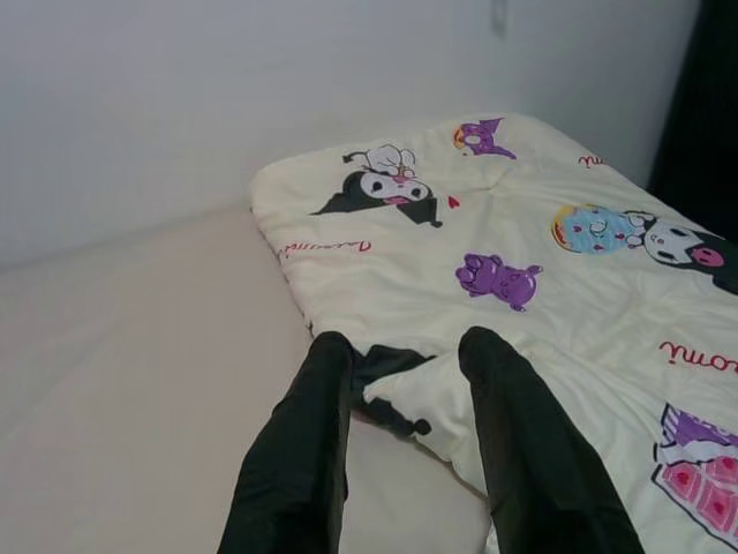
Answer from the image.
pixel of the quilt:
(x=484, y=232)
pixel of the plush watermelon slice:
Plush watermelon slice not visible
